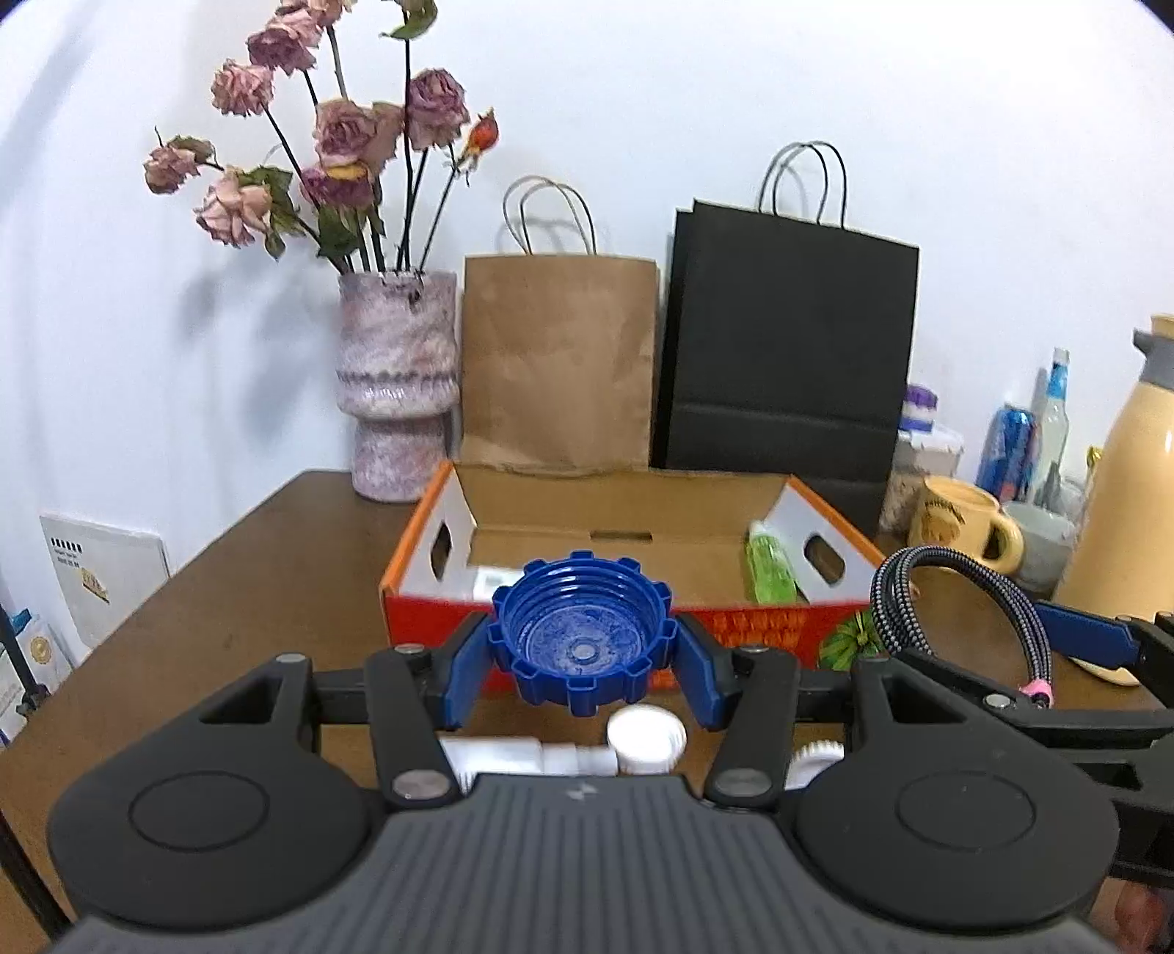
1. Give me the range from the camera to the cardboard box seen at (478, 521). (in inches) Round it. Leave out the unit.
20
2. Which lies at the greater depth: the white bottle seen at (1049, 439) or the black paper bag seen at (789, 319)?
white bottle
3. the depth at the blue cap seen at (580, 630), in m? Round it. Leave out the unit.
0.16
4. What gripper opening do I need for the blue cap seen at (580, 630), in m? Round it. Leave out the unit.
0.05
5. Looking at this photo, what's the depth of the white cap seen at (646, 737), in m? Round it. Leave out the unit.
0.26
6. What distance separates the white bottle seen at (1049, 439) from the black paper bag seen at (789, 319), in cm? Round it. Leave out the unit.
50
